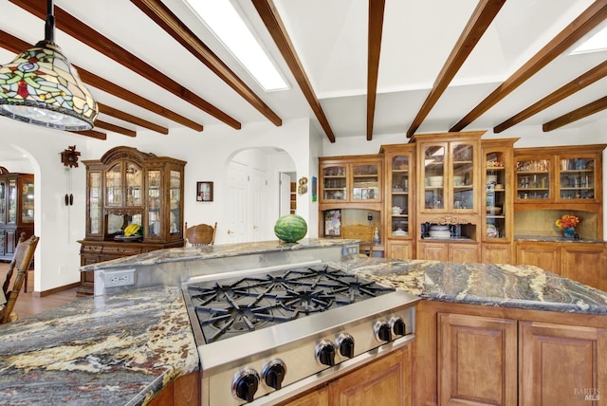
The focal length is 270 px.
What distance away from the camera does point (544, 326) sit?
3.93ft

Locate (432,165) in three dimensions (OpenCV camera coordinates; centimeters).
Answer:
(178, -52, 369)

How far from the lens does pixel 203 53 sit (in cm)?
199

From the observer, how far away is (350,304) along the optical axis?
1146 mm

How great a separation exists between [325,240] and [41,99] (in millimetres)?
1839

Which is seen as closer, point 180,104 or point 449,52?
point 449,52

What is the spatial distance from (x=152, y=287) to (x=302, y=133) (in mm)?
2759

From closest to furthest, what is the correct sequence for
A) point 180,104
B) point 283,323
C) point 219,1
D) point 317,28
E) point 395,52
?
point 283,323
point 219,1
point 317,28
point 395,52
point 180,104

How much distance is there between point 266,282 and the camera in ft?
4.77

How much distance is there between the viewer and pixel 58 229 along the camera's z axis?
13.3 feet

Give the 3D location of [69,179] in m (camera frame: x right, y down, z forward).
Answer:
(-3.70, -0.37, 4.23)

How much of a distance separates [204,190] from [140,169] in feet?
2.99

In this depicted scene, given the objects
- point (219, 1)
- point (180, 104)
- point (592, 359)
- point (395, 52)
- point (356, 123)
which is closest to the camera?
point (592, 359)

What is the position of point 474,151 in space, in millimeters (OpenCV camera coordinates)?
(2239, -676, 3496)

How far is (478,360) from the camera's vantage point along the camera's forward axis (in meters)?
1.27

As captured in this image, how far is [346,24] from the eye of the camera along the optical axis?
1.93 meters

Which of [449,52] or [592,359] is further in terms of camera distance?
[449,52]

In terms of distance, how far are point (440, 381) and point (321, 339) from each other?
31.2 inches

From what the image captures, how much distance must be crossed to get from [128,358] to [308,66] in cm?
245

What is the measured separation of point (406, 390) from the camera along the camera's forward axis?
4.05 feet

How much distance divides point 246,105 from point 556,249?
4.37 m

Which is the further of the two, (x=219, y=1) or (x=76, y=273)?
(x=76, y=273)

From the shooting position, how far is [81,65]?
2.25 metres
